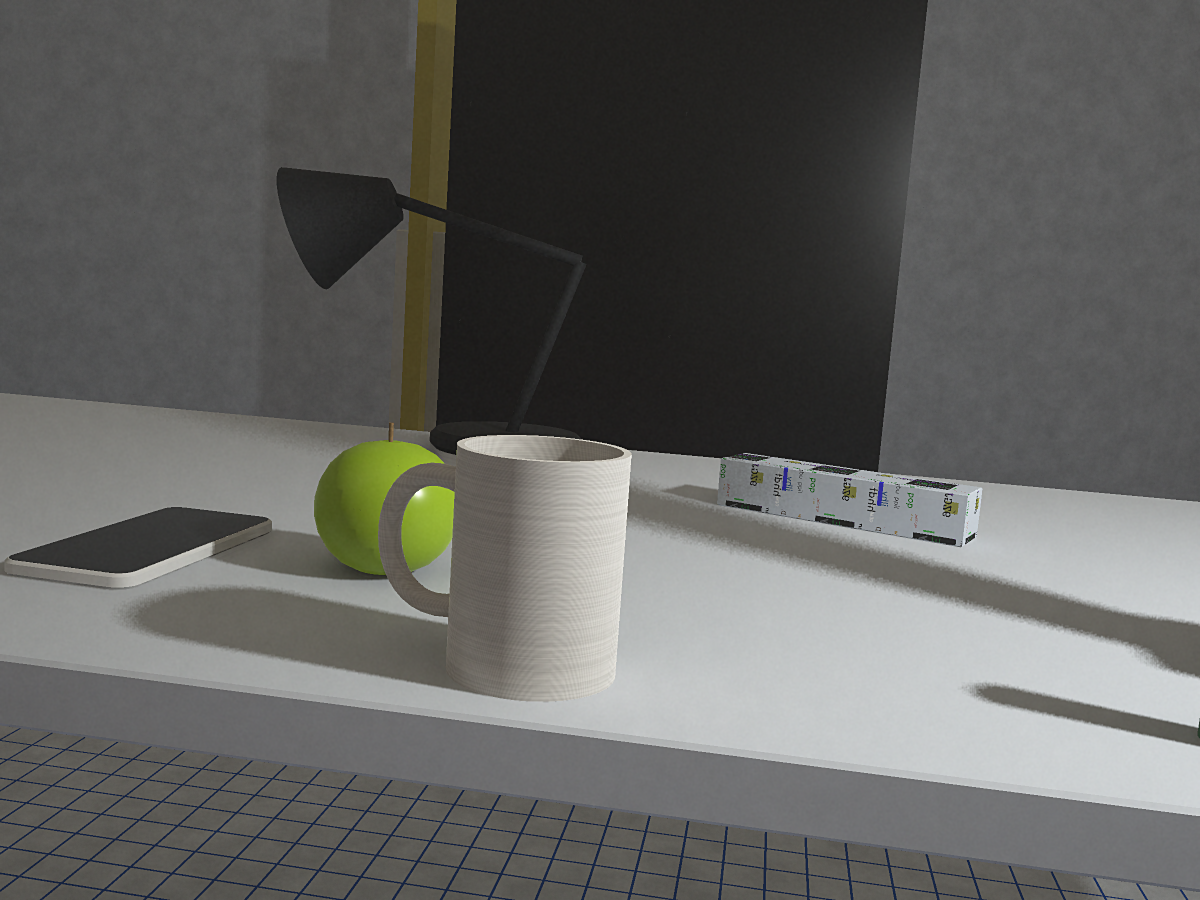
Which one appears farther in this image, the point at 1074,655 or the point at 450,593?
the point at 1074,655

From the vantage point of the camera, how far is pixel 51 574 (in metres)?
0.546

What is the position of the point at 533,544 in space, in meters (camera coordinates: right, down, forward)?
(-0.025, 0.036, 0.426)

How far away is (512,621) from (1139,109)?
12.562 feet

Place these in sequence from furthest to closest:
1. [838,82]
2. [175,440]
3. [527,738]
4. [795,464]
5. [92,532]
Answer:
1. [838,82]
2. [175,440]
3. [795,464]
4. [92,532]
5. [527,738]

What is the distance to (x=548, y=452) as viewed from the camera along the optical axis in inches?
19.28

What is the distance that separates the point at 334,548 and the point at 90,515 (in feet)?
0.681

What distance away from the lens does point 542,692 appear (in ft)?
1.428

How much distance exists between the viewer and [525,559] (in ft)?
1.401

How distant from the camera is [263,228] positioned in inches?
141.10

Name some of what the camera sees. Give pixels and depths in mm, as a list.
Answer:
- phone (138,548): 590 mm

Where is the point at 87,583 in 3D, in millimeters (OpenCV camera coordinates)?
(-248, 65, 543)

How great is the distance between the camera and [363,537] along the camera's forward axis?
0.569 meters

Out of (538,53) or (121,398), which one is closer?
(538,53)

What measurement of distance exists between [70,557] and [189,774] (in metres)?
1.264

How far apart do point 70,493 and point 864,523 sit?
1.800ft

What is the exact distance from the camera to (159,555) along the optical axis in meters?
0.579

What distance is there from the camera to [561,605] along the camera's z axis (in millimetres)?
432
